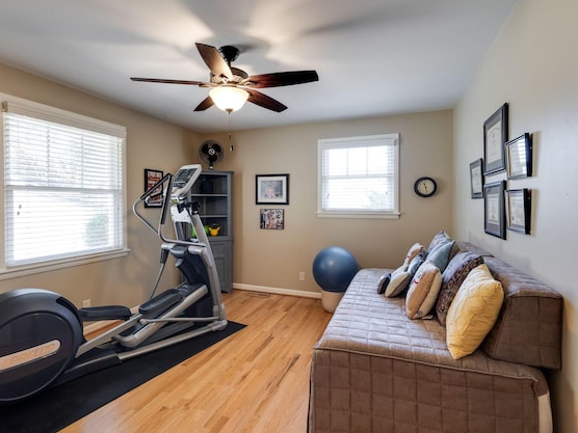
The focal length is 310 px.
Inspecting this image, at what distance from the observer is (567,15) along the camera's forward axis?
1303 mm

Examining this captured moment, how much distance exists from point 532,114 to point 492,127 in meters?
0.63

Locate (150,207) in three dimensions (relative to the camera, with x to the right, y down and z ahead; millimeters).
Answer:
(-1775, -120, 3797)

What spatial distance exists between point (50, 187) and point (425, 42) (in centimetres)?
339

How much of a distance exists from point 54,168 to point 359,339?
3038 millimetres

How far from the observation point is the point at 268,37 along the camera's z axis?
2.09 m

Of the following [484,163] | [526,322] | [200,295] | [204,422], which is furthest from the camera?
[200,295]

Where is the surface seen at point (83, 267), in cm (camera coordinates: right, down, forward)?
(-211, 52, 302)

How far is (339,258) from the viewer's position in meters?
3.69

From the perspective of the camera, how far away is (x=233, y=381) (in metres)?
2.31

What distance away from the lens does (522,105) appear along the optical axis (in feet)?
5.68

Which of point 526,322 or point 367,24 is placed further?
point 367,24

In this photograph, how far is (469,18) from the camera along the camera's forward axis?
76.3 inches

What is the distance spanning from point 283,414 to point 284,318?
1.62 metres

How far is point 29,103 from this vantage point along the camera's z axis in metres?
2.51

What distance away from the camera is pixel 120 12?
176 centimetres

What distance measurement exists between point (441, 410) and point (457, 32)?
2.27m

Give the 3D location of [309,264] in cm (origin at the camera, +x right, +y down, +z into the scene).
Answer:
(28, 68, 437)

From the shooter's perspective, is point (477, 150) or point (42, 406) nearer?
point (42, 406)

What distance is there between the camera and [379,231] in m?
4.04

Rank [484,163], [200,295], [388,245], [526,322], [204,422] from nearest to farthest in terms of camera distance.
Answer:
[526,322]
[204,422]
[484,163]
[200,295]
[388,245]

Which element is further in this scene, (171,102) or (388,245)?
(388,245)

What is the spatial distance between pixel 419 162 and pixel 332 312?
2133 millimetres
